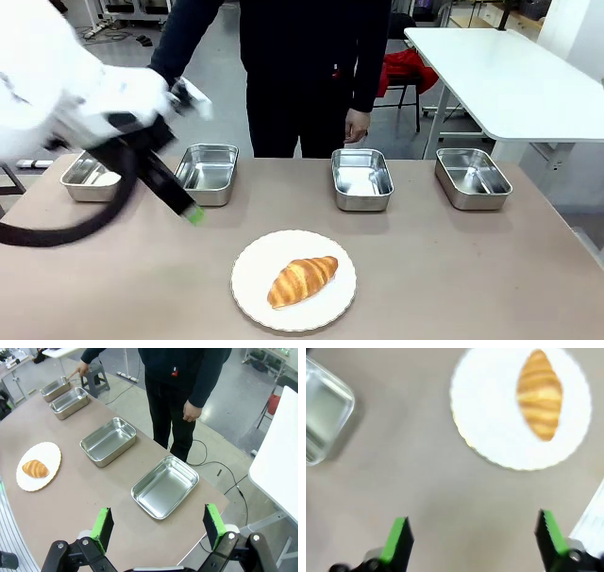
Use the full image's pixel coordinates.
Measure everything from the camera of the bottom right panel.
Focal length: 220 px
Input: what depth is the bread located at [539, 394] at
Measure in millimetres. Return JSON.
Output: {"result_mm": 291}
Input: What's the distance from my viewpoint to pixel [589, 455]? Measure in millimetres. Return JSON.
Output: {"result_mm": 323}
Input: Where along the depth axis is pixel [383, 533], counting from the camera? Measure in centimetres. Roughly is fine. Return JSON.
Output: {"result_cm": 33}
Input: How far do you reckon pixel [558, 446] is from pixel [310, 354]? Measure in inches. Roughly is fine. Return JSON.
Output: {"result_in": 19}
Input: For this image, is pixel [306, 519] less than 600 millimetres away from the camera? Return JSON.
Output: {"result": true}
